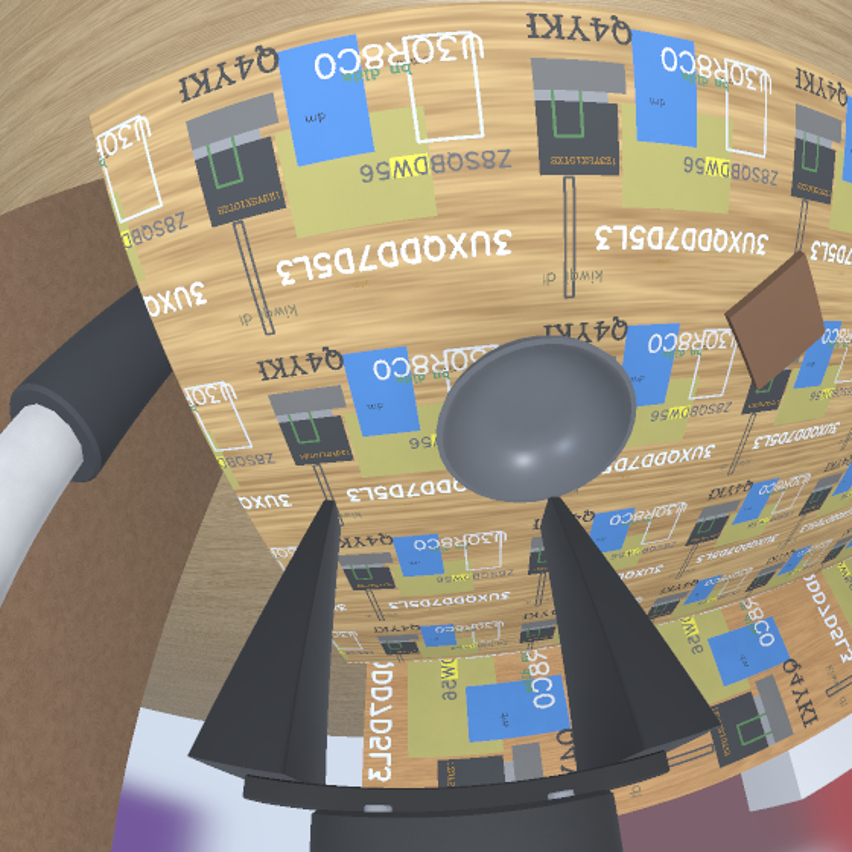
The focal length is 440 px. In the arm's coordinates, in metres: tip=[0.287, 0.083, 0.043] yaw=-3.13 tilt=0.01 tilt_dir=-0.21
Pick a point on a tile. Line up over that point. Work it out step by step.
Tile: pixel (778, 320)
Going straight down, the gripper lands at: (432, 352)
Error right in the image ≈ 0.211 m
Error up in the image ≈ 0.039 m
Image right, in the arm's axes = (cos(yaw), sin(yaw)) = (cos(-3.13), sin(-3.13)) = (-1.000, -0.012)
Image up, in the arm's axes = (-sin(yaw), cos(yaw)) = (0.012, -1.000)
Move = error right × image right + error up × image up = 0.211 × (-1.000, -0.012) + 0.039 × (0.012, -1.000) = (-0.211, -0.042) m
Target = tip + move = (0.287, 0.083) + (-0.211, -0.042) = (0.076, 0.041) m
Distance to move = √((-0.211)² + (-0.042)²) = 0.215 m
Lined up already (within 0.02 m)? 0.215 ≥ 0.02, so no
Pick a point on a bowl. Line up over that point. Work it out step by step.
Bowl: pixel (536, 419)
Going straight down, the gripper lands at: (432, 352)
Error right in the image ≈ 0.061 m
Error up in the image ≈ -0.040 m
Image right, in the arm's axes = (cos(yaw), sin(yaw)) = (cos(-3.13), sin(-3.13)) = (-1.000, -0.012)
Image up, in the arm's axes = (-sin(yaw), cos(yaw)) = (0.012, -1.000)
Move = error right × image right + error up × image up = 0.061 × (-1.000, -0.012) + (-0.040) × (0.012, -1.000) = (-0.061, 0.039) m
Target = tip + move = (0.287, 0.083) + (-0.061, 0.039) = (0.226, 0.122) m
Distance to move = √((-0.061)² + 0.039²) = 0.072 m
Lined up already (within 0.02 m)? 0.072 ≥ 0.02, so no
